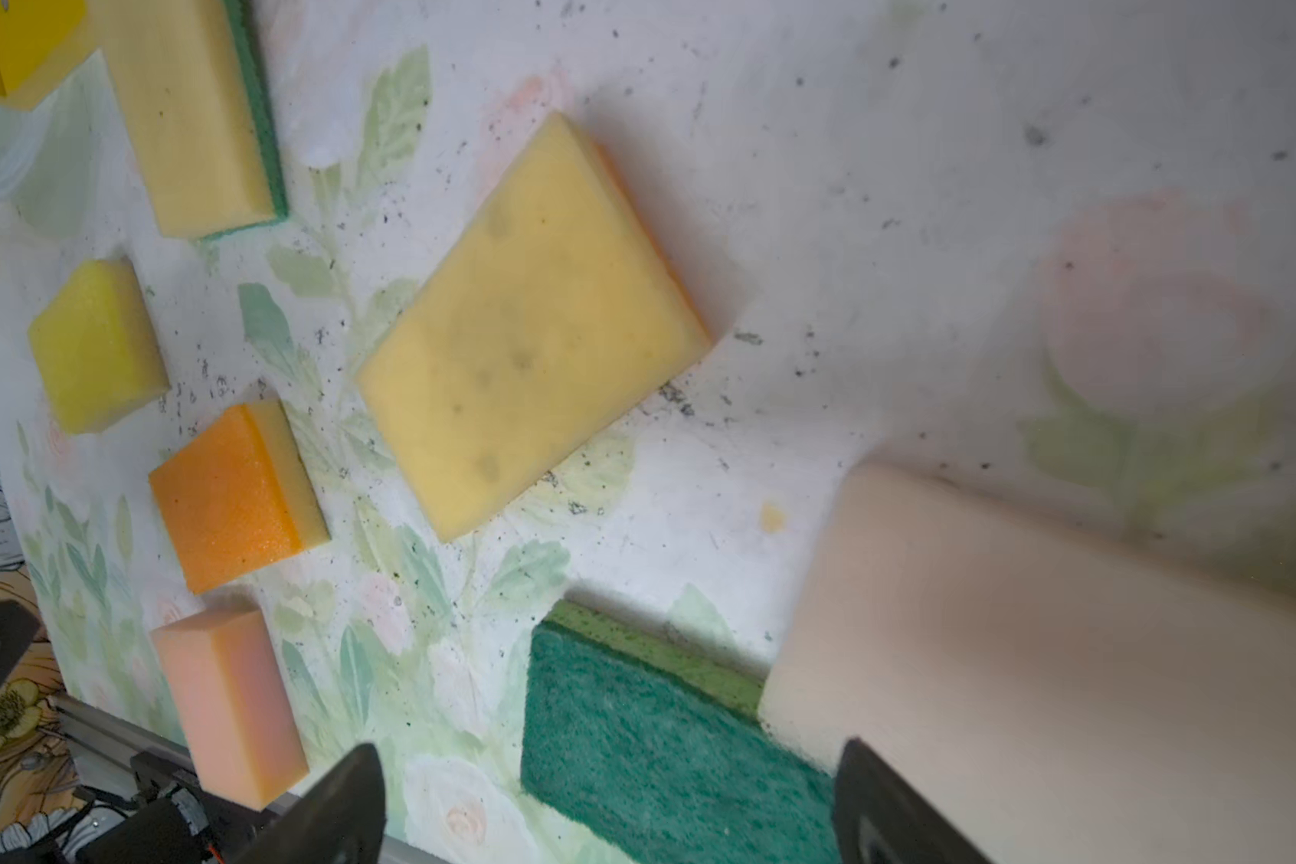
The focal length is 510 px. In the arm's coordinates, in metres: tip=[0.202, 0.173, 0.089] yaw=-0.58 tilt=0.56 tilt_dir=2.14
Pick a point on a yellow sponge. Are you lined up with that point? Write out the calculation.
Yellow sponge: pixel (548, 326)
Spot straight below the gripper: (728, 590)
Offset right in the image ≈ -0.052 m
Offset up in the image ≈ 0.075 m
Image right, in the arm's axes = (cos(yaw), sin(yaw)) = (cos(-0.58), sin(-0.58)) = (0.836, -0.548)
Image up, in the arm's axes = (-sin(yaw), cos(yaw)) = (0.548, 0.836)
Move = offset right × image right + offset up × image up = -0.052 × (0.836, -0.548) + 0.075 × (0.548, 0.836) = (-0.002, 0.091) m
New position = tip + move = (0.202, 0.173) + (-0.002, 0.091) = (0.200, 0.264) m
Length of the move = √((-0.002)² + 0.091²) = 0.091 m
Lined up (within 0.02 m)? 0.091 ≥ 0.02, so no
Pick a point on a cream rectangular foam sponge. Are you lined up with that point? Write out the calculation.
Cream rectangular foam sponge: pixel (217, 652)
Spot straight below the gripper: (728, 590)
Offset right in the image ≈ -0.267 m
Offset up in the image ≈ -0.081 m
Image right, in the arm's axes = (cos(yaw), sin(yaw)) = (cos(-0.58), sin(-0.58)) = (0.836, -0.548)
Image up, in the arm's axes = (-sin(yaw), cos(yaw)) = (0.548, 0.836)
Move = offset right × image right + offset up × image up = -0.267 × (0.836, -0.548) + (-0.081) × (0.548, 0.836) = (-0.268, 0.079) m
New position = tip + move = (0.202, 0.173) + (-0.268, 0.079) = (-0.066, 0.252) m
Length of the move = √((-0.268)² + 0.079²) = 0.279 m
Lined up (within 0.02 m)? 0.279 ≥ 0.02, so no
